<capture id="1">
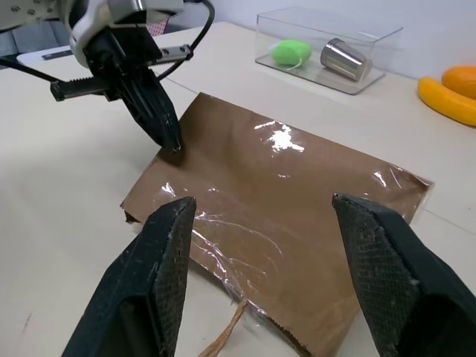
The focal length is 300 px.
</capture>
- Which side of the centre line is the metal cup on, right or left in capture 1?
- right
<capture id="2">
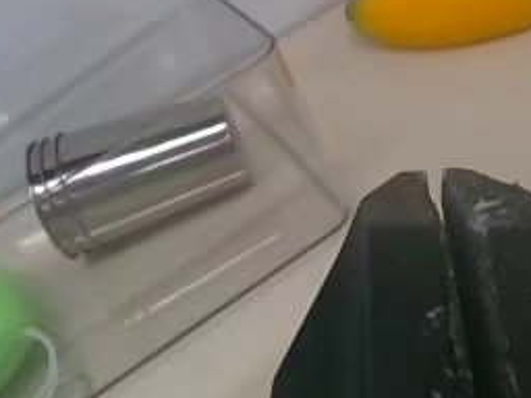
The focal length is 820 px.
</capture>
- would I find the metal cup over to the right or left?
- left
